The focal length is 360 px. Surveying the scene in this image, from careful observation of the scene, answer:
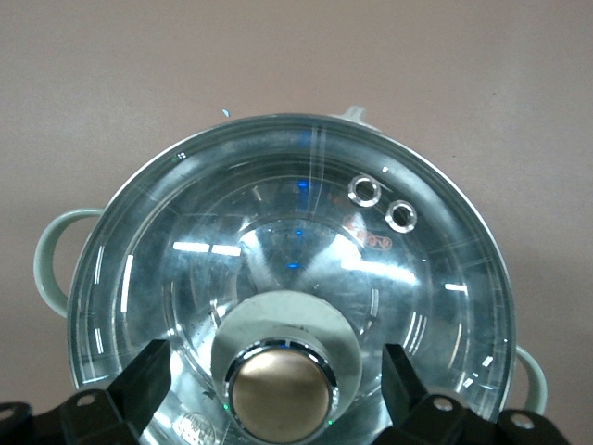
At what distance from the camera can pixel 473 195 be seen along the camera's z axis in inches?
12.25

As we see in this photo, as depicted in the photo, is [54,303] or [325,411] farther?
[54,303]

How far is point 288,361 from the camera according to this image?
0.428ft

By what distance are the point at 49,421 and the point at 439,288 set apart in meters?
0.17

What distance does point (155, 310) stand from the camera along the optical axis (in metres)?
0.21

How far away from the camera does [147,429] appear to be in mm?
187

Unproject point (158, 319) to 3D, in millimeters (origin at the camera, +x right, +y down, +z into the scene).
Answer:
(-83, 55, 211)

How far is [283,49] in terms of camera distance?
0.31 metres

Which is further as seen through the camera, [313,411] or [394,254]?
[394,254]

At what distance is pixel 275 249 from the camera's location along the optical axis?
0.650 feet

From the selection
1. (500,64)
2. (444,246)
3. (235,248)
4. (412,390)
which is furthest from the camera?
(500,64)

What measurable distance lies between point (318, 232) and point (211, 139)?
7.3 centimetres

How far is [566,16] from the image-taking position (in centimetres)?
29.7

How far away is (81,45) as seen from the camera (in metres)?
0.32

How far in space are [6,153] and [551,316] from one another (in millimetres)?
514

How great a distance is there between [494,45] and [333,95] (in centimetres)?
14.2

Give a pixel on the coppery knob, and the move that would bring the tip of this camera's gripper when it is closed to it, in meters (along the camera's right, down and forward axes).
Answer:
(278, 395), offset (0.003, 0.000, -0.033)

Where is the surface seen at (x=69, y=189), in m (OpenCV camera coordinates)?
(-0.210, -0.034, 0.327)
